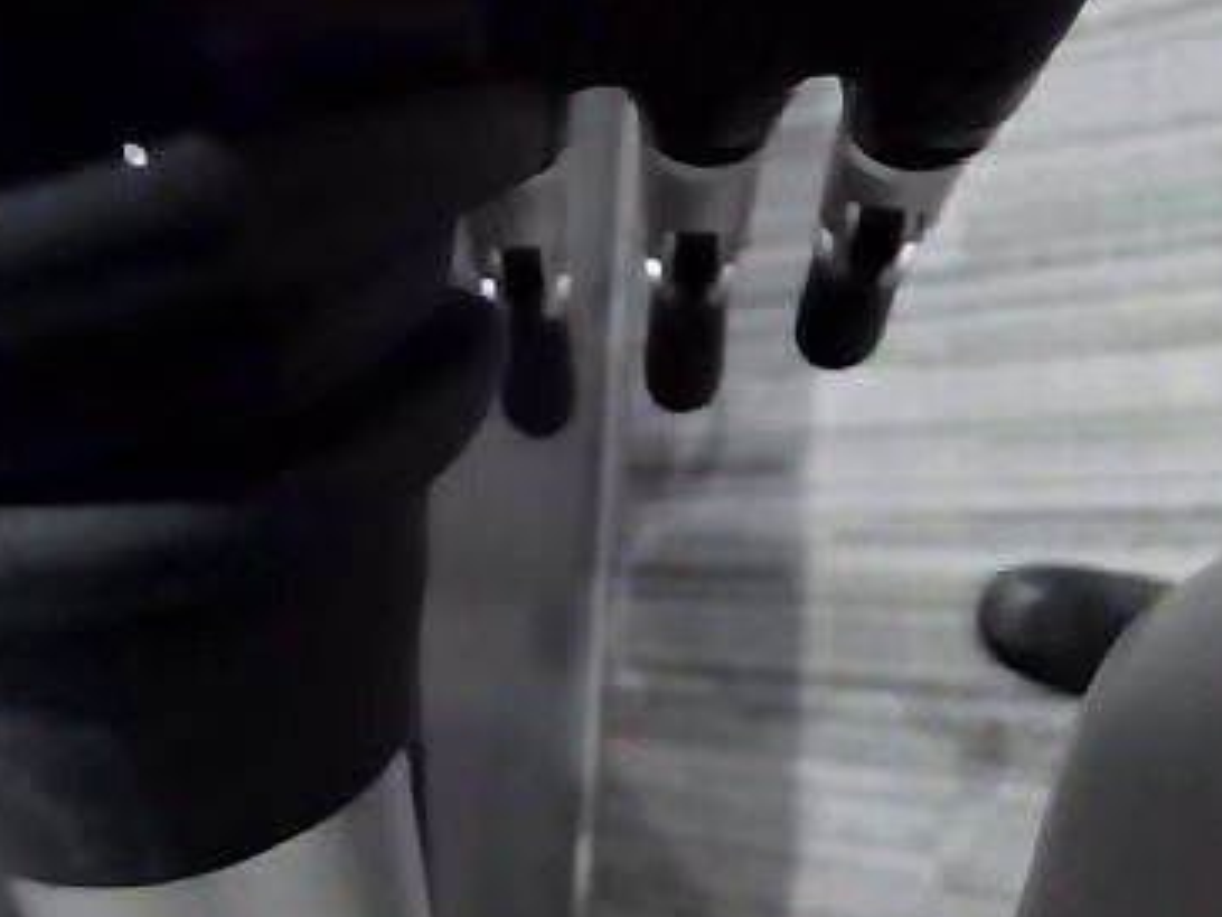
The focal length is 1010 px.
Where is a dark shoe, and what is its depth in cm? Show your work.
Location: (1052, 619)
Endpoints: (1056, 689), (1077, 570)
Span in pixels = √((1077 - 1056)² + (689 - 570)²) = 121 px
Real span ≈ 6.6 cm
Depth = focal length × real span / span in pixels = 1010 × 6.6 / 121 = 55.1 cm
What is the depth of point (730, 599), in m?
0.65
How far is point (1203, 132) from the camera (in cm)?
54.1
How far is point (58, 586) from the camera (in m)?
0.05
